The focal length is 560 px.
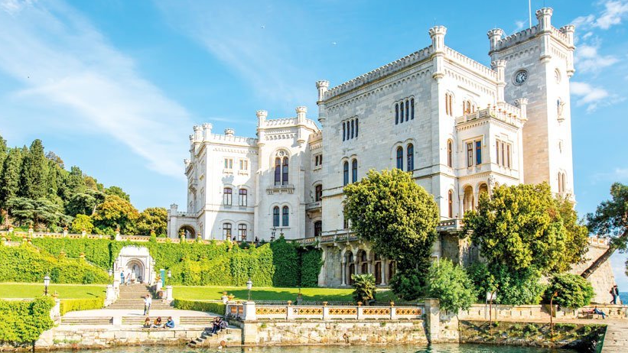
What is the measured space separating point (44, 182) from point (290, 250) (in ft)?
107

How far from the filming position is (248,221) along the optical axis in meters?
60.0

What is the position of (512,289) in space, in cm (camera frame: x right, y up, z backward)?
(1193, -687, -3453)

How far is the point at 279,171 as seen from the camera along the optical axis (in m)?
60.0

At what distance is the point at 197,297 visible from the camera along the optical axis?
40662 mm

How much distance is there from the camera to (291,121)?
2377 inches

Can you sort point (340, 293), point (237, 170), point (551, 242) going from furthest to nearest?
point (237, 170) > point (340, 293) > point (551, 242)

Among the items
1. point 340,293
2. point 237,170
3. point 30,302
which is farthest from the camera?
point 237,170

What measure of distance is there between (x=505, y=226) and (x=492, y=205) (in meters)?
1.76

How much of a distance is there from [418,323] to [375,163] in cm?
2046

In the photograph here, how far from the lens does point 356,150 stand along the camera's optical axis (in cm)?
5224

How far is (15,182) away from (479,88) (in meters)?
50.3

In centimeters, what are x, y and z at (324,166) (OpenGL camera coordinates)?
(99, 90, -5521)

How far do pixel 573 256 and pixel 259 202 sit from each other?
31209 millimetres

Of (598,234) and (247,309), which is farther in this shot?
(598,234)

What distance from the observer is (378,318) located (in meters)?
31.4

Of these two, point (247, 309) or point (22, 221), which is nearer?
point (247, 309)

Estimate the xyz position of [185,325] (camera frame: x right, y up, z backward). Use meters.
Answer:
(-6.75, -7.86, -28.78)

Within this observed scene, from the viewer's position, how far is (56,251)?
46210 millimetres

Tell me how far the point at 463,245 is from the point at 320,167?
2296 cm

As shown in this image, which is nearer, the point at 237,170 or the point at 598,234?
the point at 598,234

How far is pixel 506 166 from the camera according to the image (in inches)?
1764

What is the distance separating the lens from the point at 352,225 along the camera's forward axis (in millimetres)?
38296
